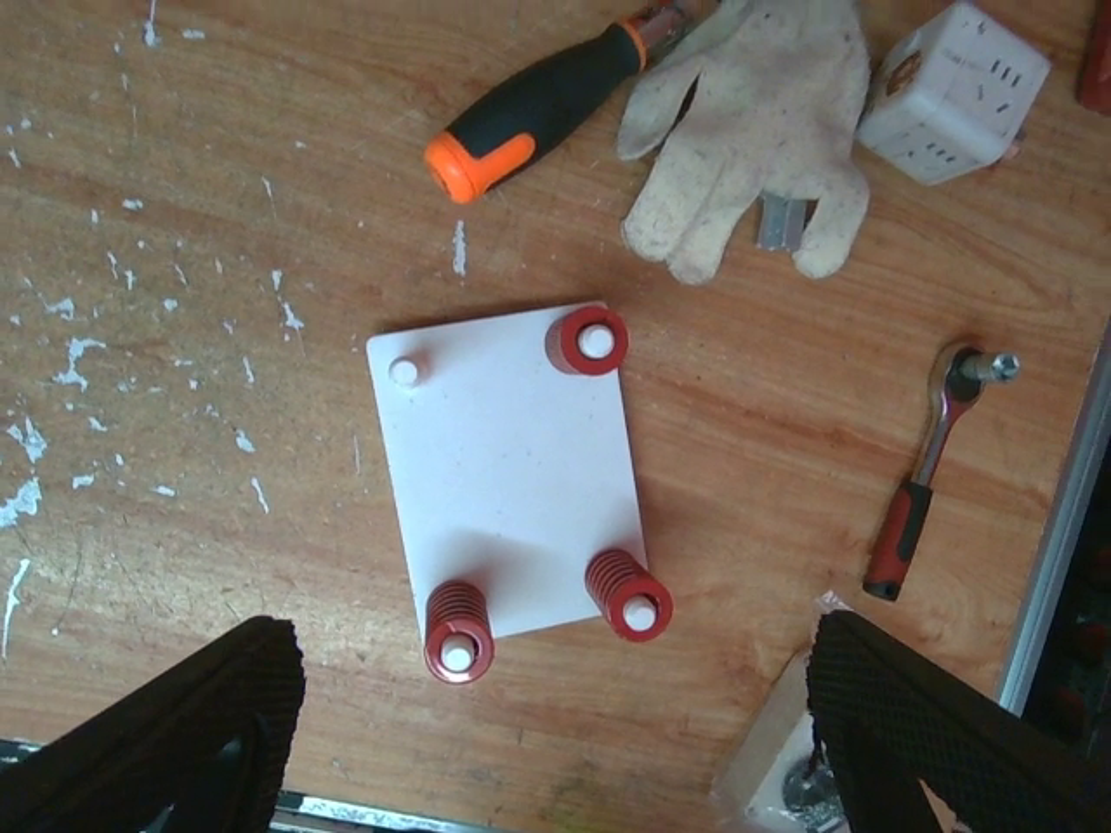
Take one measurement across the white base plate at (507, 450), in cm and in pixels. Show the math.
Real span ≈ 15.9 cm
Opposite edges: (485, 319), (537, 629)
Apparent span = √((537 − 485)² + (629 − 319)²) = 314 px
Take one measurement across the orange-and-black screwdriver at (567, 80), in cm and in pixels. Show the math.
Real span ≈ 3.2 cm
Opposite edges: (549, 55), (591, 112)
Apparent span = √((591 − 549)² + (112 − 55)²) = 71 px
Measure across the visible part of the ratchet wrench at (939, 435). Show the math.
Real span ≈ 13.5 cm
Opposite edges: (866, 571), (984, 353)
Apparent span = √((984 − 866)² + (571 − 353)²) = 248 px
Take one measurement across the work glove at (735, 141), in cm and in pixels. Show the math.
Real span ≈ 11.9 cm
Opposite edges: (617, 143), (853, 140)
Apparent span = √((853 − 617)² + (143 − 140)²) = 236 px
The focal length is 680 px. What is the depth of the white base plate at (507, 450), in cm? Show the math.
Depth = focal length × real span ÷ apparent span = 680 × 15.9 ÷ 314 = 34.4 cm
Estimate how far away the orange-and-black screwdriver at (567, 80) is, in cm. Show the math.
Depth = focal length × real span ÷ apparent span = 680 × 3.2 ÷ 71 = 30.6 cm
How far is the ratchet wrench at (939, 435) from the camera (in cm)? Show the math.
Depth = focal length × real span ÷ apparent span = 680 × 13.5 ÷ 248 = 37.0 cm
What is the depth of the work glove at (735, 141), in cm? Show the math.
Depth = focal length × real span ÷ apparent span = 680 × 11.9 ÷ 236 = 34.3 cm
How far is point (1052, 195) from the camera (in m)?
0.386
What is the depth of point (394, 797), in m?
0.356
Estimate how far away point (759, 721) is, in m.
0.377
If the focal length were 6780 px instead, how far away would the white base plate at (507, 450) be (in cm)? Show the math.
Depth = focal length × real span ÷ apparent span = 6780 × 15.9 ÷ 314 = 343.3 cm
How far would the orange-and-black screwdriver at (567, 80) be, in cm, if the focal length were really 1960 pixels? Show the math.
Depth = focal length × real span ÷ apparent span = 1960 × 3.2 ÷ 71 = 88.3 cm
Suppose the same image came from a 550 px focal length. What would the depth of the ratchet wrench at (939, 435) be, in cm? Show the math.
Depth = focal length × real span ÷ apparent span = 550 × 13.5 ÷ 248 = 29.9 cm
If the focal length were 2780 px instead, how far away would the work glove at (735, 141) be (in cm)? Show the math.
Depth = focal length × real span ÷ apparent span = 2780 × 11.9 ÷ 236 = 140.2 cm
